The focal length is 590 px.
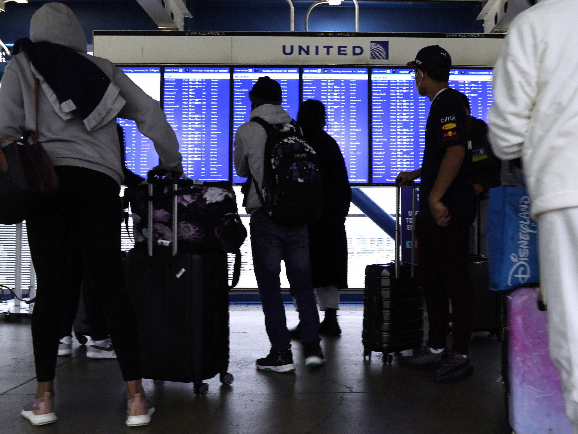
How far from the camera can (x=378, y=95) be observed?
574 centimetres

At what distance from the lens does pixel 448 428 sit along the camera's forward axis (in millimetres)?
2133

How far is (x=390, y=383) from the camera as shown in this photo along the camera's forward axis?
2.84 meters

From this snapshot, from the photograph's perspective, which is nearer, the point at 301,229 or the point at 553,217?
the point at 553,217

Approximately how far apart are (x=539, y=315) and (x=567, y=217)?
22.7 inches

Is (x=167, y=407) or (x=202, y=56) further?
(x=202, y=56)

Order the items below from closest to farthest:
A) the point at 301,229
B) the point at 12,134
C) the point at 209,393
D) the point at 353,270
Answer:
1. the point at 12,134
2. the point at 209,393
3. the point at 301,229
4. the point at 353,270

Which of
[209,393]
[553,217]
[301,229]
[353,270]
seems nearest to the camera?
[553,217]

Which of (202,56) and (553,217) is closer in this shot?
(553,217)

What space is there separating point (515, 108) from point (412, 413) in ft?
4.31

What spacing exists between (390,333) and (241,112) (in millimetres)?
3122

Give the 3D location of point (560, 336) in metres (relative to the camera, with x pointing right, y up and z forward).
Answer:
(0.65, -0.28, 1.41)

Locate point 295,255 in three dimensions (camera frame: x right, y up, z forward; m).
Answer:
(0.04, -0.20, 3.15)

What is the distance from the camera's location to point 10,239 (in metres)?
7.33

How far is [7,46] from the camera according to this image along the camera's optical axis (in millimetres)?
7294

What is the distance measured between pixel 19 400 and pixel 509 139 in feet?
7.36

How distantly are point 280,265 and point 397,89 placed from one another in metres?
3.18

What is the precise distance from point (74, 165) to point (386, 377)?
71.1 inches

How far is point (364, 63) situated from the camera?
569cm

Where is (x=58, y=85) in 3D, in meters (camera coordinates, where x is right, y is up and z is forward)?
(-0.82, 0.47, 2.11)

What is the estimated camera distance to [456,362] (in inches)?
113

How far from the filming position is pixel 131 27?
282 inches

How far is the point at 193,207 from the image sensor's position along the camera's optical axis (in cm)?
264
